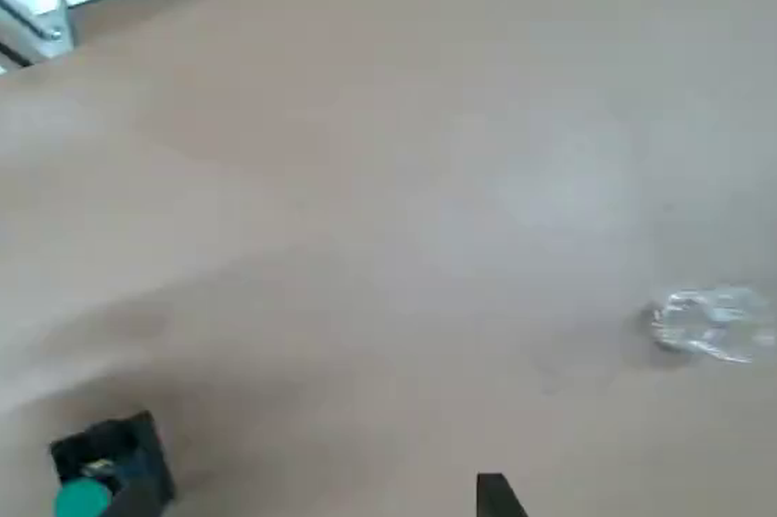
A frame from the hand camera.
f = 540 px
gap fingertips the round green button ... 30 cm
